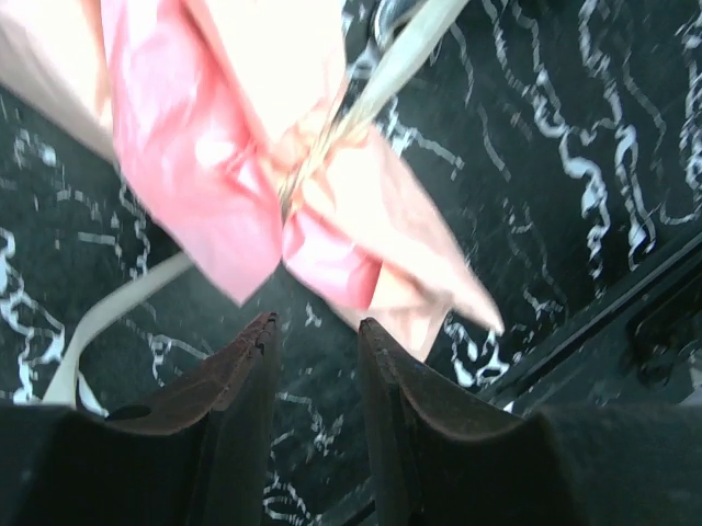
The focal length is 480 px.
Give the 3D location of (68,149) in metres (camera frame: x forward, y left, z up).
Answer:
(0.220, 0.136, 0.055)

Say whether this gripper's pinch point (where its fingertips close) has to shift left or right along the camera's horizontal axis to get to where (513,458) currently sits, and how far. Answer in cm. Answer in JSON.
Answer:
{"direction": "right", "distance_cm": 2.4}

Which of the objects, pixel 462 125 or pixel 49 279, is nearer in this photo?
pixel 49 279

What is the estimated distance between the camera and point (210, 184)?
19.1 cm

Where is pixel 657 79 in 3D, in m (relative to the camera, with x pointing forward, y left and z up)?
(0.354, -0.221, 0.133)

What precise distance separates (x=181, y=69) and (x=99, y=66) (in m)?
0.03

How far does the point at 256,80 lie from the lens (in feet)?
0.60

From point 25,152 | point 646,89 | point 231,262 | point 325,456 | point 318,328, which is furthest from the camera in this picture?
point 646,89

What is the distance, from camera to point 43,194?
220 millimetres

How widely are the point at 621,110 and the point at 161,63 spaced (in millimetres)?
317

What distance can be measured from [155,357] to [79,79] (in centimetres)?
15.2

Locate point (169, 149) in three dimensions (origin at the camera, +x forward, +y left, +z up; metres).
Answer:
(0.183, 0.072, 0.045)

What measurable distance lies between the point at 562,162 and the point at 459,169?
3.33 inches

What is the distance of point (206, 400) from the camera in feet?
0.26

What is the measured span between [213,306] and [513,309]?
21.5 centimetres

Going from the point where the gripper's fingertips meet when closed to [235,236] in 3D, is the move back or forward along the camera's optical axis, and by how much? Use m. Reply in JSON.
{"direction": "forward", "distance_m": 0.036}

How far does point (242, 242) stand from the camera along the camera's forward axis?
0.18 metres

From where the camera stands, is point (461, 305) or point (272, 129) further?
point (461, 305)

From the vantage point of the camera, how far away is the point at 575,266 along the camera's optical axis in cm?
36.5

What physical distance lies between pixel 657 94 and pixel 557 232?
0.413 ft

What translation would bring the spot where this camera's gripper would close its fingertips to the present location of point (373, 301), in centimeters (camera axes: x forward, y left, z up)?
(7.6, -2.1, 0.1)

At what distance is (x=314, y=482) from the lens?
1.049 feet

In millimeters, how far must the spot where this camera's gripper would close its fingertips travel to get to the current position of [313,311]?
142

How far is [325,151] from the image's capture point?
0.717ft

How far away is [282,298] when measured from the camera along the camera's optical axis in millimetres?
280

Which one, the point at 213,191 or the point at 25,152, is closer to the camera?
the point at 213,191

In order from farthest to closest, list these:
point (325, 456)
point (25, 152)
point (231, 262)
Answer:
1. point (325, 456)
2. point (25, 152)
3. point (231, 262)
